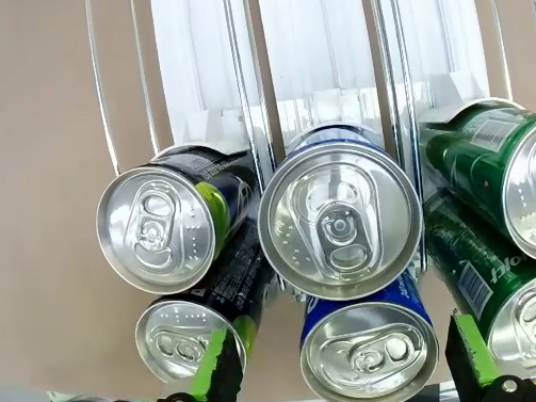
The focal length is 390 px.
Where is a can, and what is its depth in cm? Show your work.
Pixel: (369, 354)
Edges: (301, 365), (433, 329)
Apparent span = sqrt((433 - 301)**2 + (365 - 329)**2) = 137 px
Physical span ~ 4.9 cm
Distance from the camera = focal length * physical span / apparent span = 390 * 4.9 / 137 = 13.9 cm
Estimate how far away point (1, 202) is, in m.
0.273
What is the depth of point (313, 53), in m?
0.226
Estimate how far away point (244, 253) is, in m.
0.203
